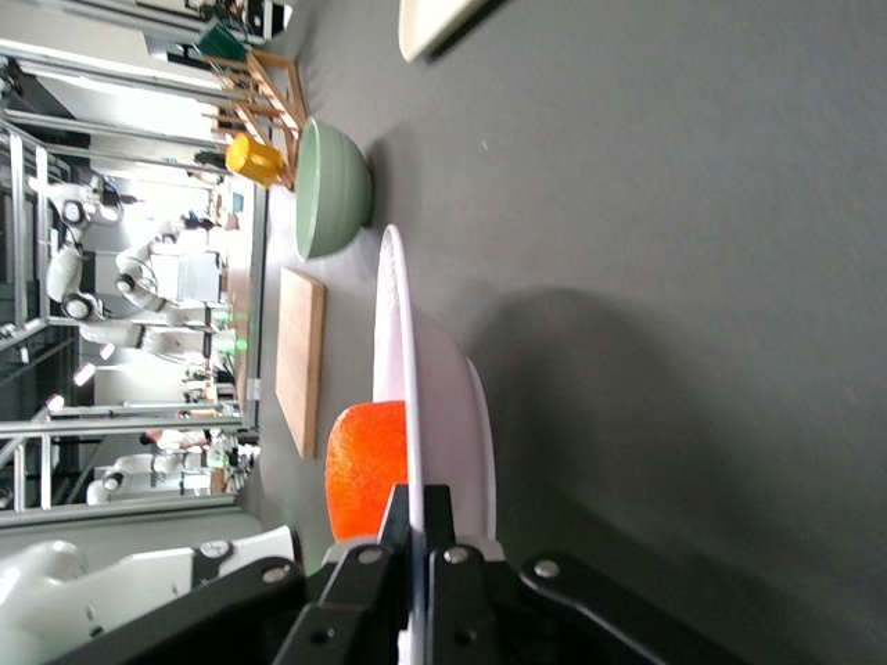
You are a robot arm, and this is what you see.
Pushing the yellow cup to the orange at (367, 437) moves it, in depth from the camera, closer
Sliding the orange at (367, 437) over to the yellow cup would move it in the image in this vertical direction: up.
to get centred horizontally in the frame, the yellow cup needs to go right.
